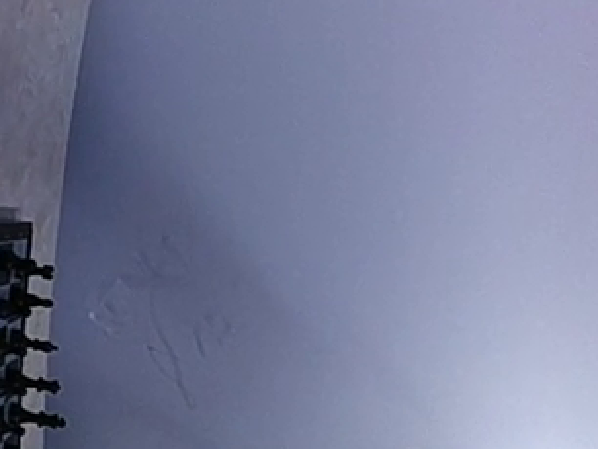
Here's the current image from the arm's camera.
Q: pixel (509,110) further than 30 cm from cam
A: Yes
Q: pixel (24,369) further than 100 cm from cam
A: No
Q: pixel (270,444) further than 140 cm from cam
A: No
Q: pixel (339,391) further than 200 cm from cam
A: No
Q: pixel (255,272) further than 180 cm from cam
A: No
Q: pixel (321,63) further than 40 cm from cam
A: Yes
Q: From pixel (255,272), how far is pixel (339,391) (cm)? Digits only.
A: 16.1
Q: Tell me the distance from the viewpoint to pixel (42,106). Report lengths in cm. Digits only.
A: 56.3
